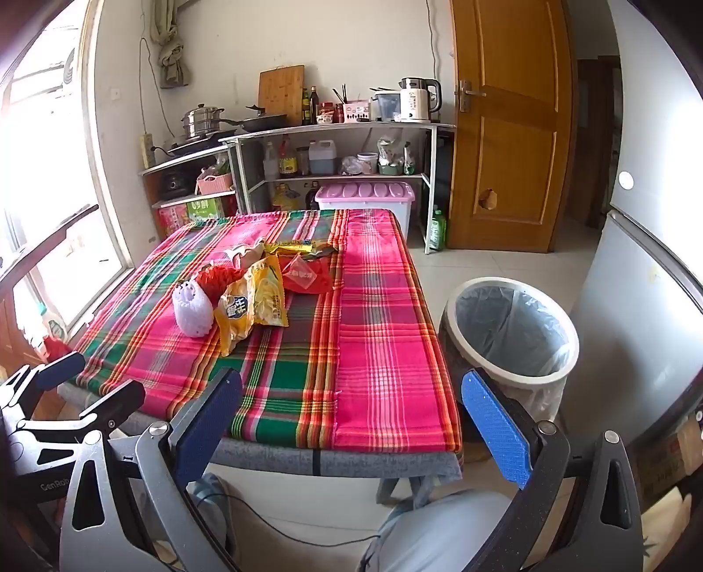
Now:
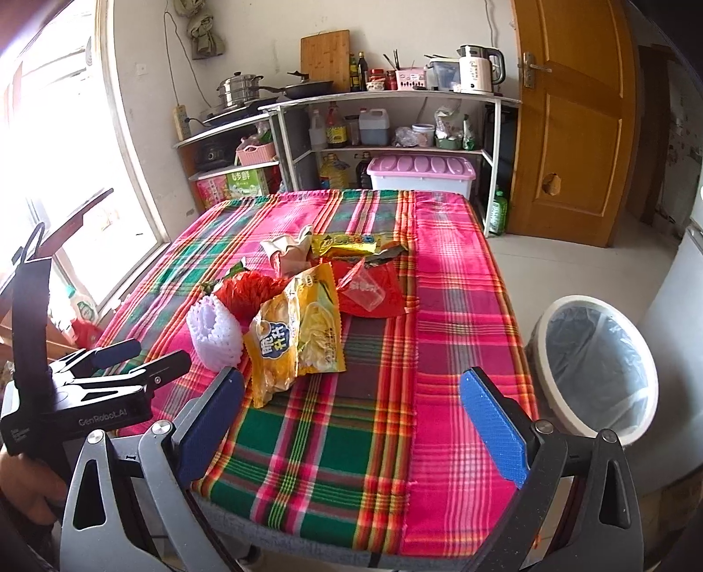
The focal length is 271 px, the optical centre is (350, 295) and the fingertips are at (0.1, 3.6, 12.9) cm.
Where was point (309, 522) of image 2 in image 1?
[262, 425]
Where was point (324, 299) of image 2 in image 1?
[272, 277]
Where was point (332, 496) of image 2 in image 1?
[280, 407]
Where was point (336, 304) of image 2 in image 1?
[280, 281]
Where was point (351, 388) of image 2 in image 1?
[292, 337]
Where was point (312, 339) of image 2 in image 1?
[263, 300]
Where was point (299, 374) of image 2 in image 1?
[255, 322]
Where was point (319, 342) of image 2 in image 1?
[269, 303]
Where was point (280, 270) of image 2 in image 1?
[241, 265]
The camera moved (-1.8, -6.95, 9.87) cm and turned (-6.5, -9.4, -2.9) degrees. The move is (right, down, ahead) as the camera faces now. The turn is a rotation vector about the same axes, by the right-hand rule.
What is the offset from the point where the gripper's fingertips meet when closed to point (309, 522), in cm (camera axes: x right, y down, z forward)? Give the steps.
Match in image 1: (262, 425)
Lens distortion: too large to triangulate
Depth ≈ 13.6 cm
Right of the camera ≈ -2.8 cm
Down from the camera ≈ 15.6 cm
Offset = (right, down, depth) - fingertips = (-2.8, 15.6, 13.6) - (0.1, 3.6, 12.9) = (-2.9, 12.0, 0.7) cm
Would closing now pinch that exact spot? no
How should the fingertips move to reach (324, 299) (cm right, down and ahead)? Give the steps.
Match in image 1: (272, 277)
Lens distortion: small
With the camera's turn undone = (272, 277) rotated by (6.5, 9.4, 2.9) degrees = (319, 244)
Parallax in y = 244 - 299 = -55 px
Pixels from centre = 244 - 295 = -51 px
Depth = (focal length * move down - pixels from centre * move ahead) / parallax = (271 * (-6.95) - (-51) * 9.87) / (-55) = (-1883.45 - (-503.37)) / (-55) = -1380.08 / (-55) = 25.1 cm
Right of the camera = (x - centre x) * depth / focal length = (324 - 350) * 25.1 / 271 = -2.4 cm
Down from the camera = (y - centre y) * depth / focal length = (299 - 295) * 25.1 / 271 = 0.4 cm
Offset = (right, down, depth) - fingertips = (-2.4, 0.4, 25.1) - (0.1, 3.6, 12.9) = (-2.5, -3.2, 12.2) cm
Would closing now pinch that exact spot? no
